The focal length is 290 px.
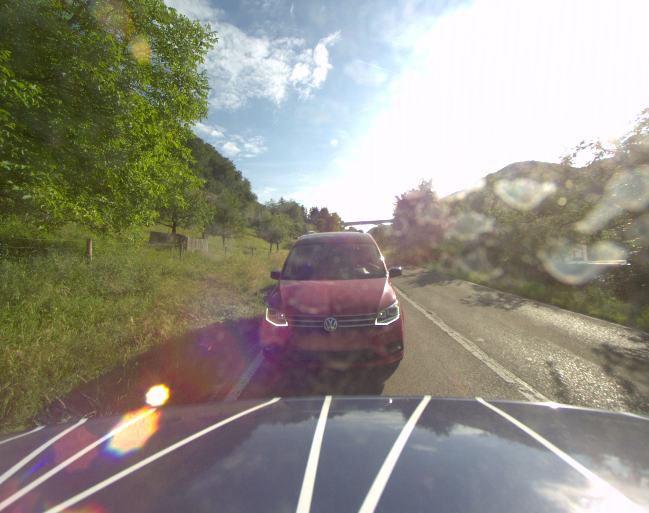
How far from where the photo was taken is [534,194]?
18.5m

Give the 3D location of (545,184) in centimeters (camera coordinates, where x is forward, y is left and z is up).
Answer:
(1872, -1440, 469)

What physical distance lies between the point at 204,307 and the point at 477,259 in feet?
45.9

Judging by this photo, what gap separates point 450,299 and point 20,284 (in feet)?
31.5

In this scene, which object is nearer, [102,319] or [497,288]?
[102,319]

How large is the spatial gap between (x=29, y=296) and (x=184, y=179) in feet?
20.4

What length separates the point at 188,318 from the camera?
6.01 m

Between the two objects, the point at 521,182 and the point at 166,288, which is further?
the point at 521,182

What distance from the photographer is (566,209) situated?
1951 centimetres

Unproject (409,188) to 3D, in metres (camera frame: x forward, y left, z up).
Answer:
(33.76, -9.99, 7.90)

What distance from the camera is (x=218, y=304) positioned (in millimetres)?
7417

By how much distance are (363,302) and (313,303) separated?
1.96 ft

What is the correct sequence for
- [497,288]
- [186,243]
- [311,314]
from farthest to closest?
1. [186,243]
2. [497,288]
3. [311,314]

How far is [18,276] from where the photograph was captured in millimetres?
5488

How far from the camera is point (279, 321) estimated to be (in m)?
3.27

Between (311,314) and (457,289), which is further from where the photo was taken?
(457,289)

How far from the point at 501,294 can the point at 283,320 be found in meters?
8.25

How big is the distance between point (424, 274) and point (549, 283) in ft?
18.5

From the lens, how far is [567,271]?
1095 cm

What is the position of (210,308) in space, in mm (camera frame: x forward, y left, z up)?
(6738, 2588, -1186)

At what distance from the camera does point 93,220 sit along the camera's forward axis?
24.1 ft

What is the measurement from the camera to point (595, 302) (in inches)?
293

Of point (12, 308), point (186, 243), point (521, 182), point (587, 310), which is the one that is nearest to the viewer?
point (12, 308)
